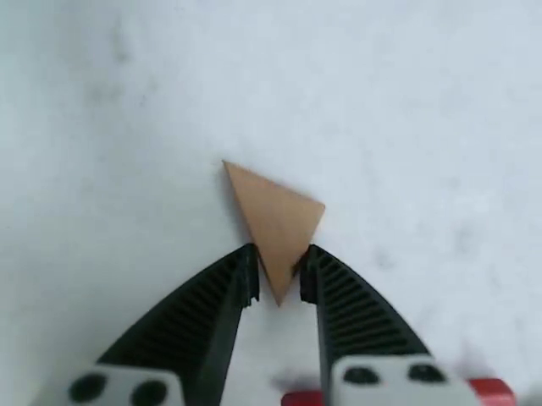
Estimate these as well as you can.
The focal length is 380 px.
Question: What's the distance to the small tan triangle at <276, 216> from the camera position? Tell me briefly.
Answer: The camera sees the small tan triangle at <276, 216> at a depth of 0.123 m.

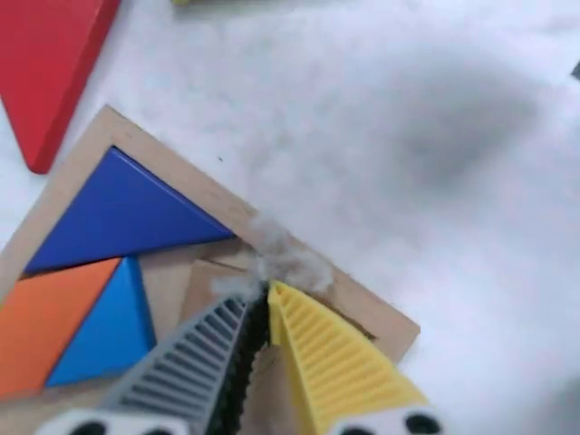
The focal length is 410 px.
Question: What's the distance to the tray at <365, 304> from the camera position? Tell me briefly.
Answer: The camera sees the tray at <365, 304> at a depth of 0.125 m.

